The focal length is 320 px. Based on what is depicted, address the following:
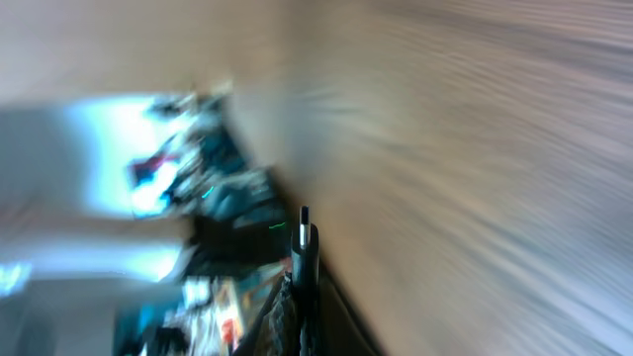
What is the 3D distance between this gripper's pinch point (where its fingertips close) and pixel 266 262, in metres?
0.340

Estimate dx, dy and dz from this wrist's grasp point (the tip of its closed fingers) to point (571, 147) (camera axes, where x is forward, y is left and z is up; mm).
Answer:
(41, -110, 47)

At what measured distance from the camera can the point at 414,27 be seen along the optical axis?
0.205 metres

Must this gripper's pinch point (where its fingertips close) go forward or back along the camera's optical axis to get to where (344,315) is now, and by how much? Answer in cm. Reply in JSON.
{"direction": "back", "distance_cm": 2.6}

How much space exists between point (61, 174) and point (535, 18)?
13.654 feet

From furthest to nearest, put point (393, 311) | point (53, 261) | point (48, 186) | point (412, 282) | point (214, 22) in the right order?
point (48, 186), point (214, 22), point (53, 261), point (393, 311), point (412, 282)

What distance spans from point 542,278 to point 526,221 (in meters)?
0.029

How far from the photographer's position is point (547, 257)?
15.3cm

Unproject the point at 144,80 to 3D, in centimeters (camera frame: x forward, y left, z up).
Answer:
(77.5, 41.1, 23.4)

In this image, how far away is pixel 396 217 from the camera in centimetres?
26.0

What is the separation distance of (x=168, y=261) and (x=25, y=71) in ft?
2.071

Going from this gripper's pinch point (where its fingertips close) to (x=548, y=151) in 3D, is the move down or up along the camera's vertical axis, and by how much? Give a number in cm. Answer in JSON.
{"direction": "up", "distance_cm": 4.6}

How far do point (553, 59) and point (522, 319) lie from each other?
132 millimetres

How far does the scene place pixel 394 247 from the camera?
26.9 cm

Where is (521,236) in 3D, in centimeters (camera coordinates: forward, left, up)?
(16.3, -10.7, -3.1)

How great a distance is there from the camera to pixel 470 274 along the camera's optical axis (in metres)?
0.199

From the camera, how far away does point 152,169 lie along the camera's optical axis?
2.692 meters

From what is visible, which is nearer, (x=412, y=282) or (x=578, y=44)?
(x=578, y=44)

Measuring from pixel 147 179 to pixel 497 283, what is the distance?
2879 mm

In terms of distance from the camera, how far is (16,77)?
67.1cm

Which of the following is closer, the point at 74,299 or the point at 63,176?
the point at 74,299

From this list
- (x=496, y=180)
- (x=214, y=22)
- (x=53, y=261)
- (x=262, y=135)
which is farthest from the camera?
(x=214, y=22)

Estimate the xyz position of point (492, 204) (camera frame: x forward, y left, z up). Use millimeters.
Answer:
(176, -99, -15)

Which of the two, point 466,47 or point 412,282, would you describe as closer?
point 466,47

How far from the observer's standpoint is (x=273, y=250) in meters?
0.425

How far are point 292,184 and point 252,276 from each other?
5.67 inches

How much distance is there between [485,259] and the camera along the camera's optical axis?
0.187 m
